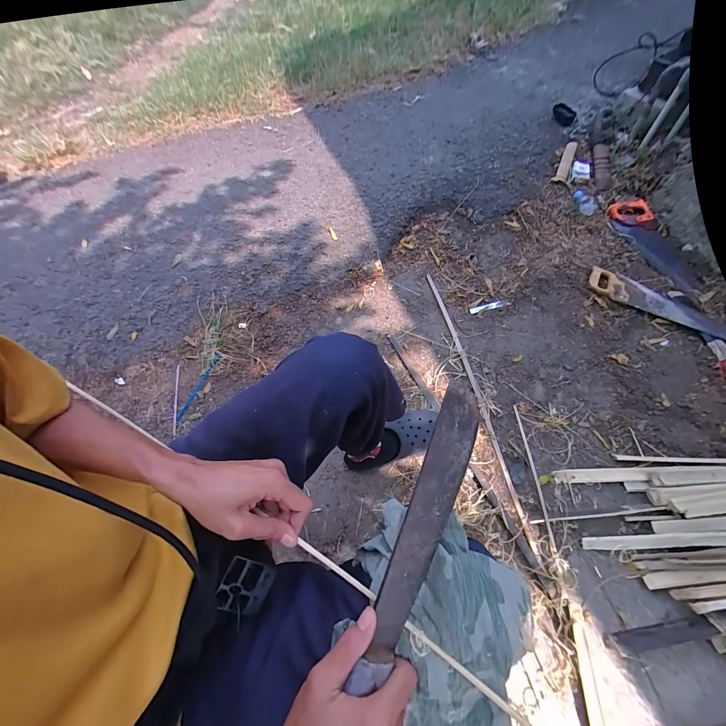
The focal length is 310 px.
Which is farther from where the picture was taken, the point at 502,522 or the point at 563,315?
the point at 563,315

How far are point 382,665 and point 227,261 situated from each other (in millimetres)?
1252

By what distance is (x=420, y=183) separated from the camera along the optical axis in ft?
4.282

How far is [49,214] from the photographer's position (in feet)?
4.671

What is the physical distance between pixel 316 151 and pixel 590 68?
1.521 metres

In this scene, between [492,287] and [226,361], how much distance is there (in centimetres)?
96.8

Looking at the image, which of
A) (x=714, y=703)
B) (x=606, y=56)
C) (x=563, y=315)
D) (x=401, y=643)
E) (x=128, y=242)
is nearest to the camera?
(x=401, y=643)

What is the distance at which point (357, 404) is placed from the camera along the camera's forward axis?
0.382 meters

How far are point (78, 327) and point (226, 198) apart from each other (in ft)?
2.619

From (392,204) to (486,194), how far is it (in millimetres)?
397

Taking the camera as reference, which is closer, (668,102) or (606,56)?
(668,102)

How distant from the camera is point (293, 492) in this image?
32.4 centimetres

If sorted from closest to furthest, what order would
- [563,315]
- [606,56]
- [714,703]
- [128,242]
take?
[714,703] → [563,315] → [128,242] → [606,56]

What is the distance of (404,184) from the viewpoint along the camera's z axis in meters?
1.317

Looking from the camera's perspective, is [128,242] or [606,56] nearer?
[128,242]

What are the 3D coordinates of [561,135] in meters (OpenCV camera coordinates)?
(0.896, -1.023, 1.392)

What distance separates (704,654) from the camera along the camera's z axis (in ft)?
2.122

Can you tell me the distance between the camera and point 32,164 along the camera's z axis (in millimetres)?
1765

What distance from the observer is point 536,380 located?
95.8 cm

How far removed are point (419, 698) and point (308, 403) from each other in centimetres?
28.9

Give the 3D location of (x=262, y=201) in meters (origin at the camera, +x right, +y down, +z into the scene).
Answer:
(-0.435, -0.701, 1.346)

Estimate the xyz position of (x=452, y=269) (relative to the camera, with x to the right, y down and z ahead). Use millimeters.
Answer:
(343, -358, 1182)

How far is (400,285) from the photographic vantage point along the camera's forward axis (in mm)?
1165
